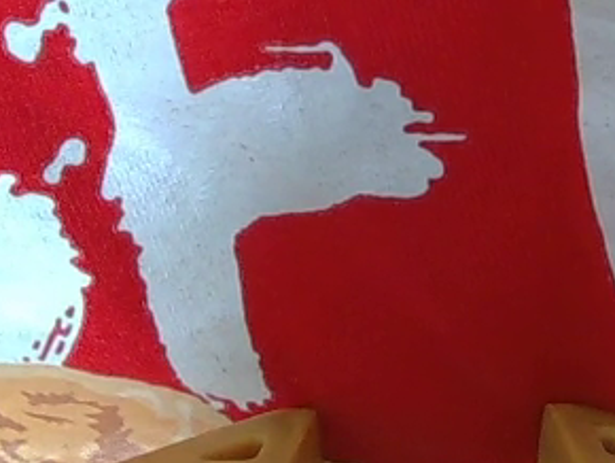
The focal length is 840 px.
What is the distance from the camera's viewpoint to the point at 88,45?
78 mm

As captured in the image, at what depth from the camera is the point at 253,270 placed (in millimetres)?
83

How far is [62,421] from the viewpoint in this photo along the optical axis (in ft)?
0.32

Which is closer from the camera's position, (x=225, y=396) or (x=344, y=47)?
(x=344, y=47)

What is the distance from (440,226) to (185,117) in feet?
0.08

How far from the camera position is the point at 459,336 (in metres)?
0.08

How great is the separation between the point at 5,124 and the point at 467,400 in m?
0.05

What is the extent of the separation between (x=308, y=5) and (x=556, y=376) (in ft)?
0.14

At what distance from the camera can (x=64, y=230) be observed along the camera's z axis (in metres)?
0.09

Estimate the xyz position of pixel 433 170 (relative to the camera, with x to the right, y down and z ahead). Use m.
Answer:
(0.011, -0.005, 0.075)

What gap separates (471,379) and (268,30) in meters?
0.04

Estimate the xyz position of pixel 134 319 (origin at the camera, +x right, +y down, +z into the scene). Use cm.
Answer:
(-1.7, 0.9, 9.0)

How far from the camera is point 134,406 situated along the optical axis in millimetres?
95

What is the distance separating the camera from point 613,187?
0.240ft

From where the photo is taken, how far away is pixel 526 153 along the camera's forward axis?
73mm

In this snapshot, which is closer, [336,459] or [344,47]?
[344,47]
